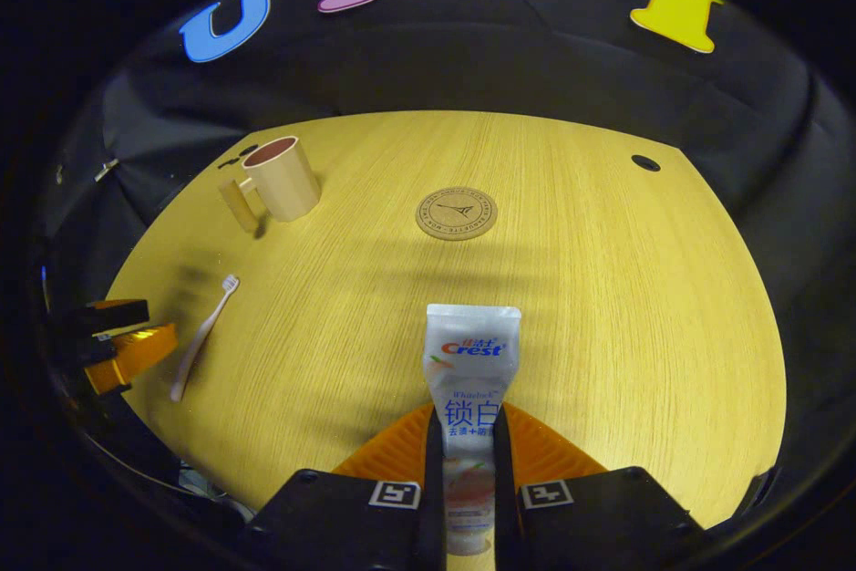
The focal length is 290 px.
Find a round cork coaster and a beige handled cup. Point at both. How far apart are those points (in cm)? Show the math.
Round cork coaster: pixel (457, 213), depth ≈ 32.5 cm
Beige handled cup: pixel (283, 180), depth ≈ 28.3 cm
Gap in the image plane ≈ 21.0 cm
Depth gap = 32.5 - 28.3 = 4.2 cm
Distance = √(gap in the image plane² + depth gap²) = √(21.0² + 4.2²) = 21.4 cm
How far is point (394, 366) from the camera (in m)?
0.222
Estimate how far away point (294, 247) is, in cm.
30.6
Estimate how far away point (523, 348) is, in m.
0.227
